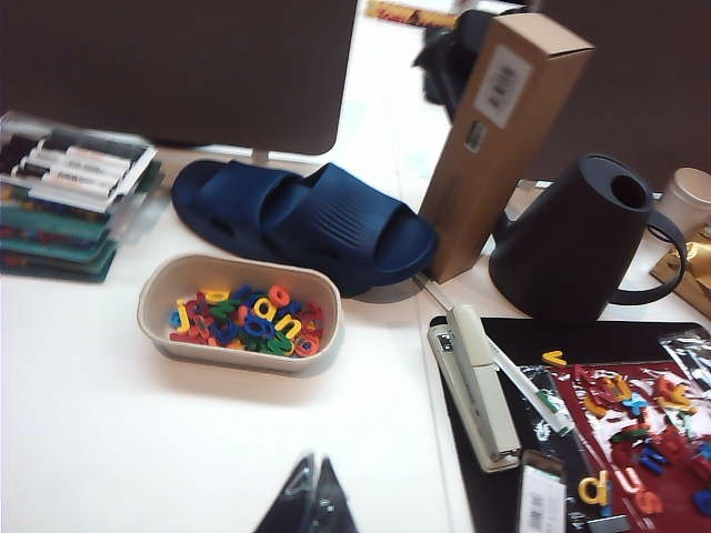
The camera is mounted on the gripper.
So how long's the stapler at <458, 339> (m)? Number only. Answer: 0.154
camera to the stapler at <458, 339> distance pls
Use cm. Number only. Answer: 51.0
